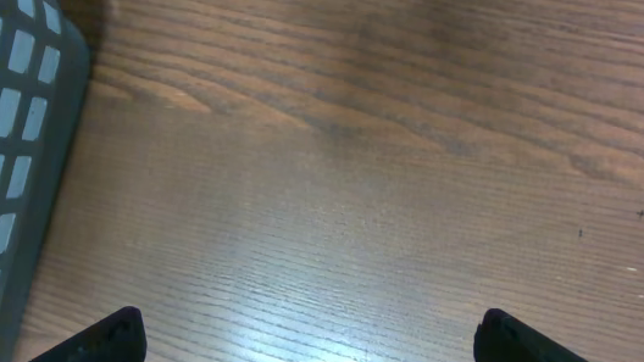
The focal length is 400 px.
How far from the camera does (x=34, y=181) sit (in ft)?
0.818

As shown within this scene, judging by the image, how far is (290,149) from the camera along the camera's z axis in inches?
10.87

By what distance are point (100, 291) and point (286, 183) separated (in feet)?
0.527

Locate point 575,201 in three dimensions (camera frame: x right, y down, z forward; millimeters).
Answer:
(164, 14, 261)

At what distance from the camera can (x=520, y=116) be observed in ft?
0.870

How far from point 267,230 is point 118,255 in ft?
0.372

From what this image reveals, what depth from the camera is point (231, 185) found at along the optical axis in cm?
27.9

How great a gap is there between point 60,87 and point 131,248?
11.8 centimetres

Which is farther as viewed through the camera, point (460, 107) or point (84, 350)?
point (460, 107)

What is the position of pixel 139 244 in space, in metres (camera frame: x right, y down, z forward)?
(-0.133, 0.046, 0.283)

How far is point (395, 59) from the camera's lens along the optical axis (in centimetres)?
27.2

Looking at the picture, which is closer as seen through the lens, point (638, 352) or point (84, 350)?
point (84, 350)

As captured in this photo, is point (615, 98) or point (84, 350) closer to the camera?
point (84, 350)

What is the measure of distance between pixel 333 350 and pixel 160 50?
0.247 m

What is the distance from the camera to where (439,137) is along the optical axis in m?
0.269

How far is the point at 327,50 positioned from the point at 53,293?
0.270 m

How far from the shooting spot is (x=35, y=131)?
0.776 ft

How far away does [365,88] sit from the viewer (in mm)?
273

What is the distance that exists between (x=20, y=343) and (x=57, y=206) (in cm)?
10.9

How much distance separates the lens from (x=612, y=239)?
25.9 cm

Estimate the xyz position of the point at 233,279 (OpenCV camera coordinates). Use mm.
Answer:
(-63, 70, 277)
